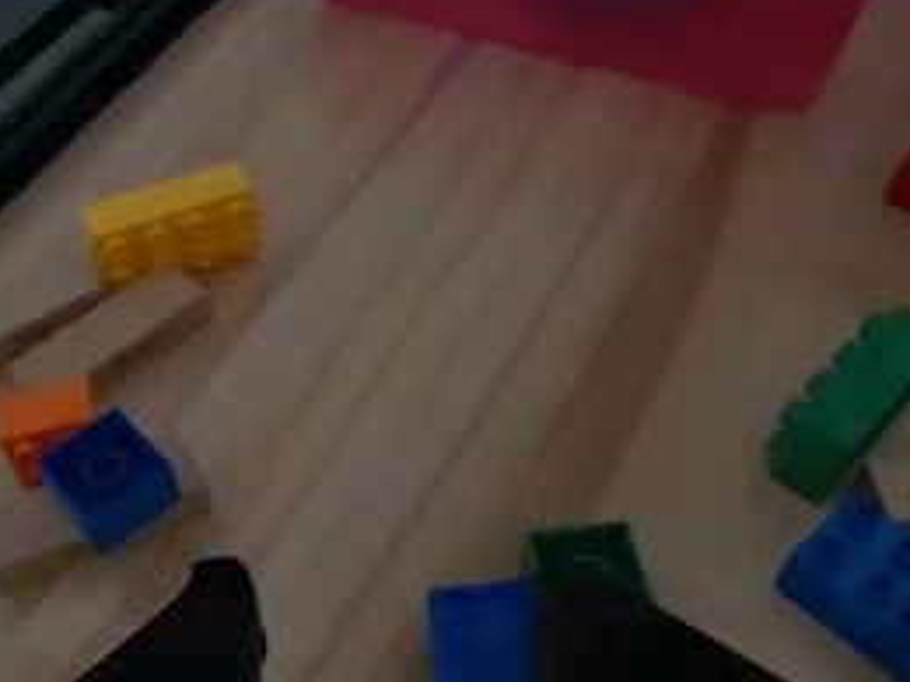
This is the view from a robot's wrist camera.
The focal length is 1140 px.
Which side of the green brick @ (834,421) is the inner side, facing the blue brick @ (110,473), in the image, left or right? left
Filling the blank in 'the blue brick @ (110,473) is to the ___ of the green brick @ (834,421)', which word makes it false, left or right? right
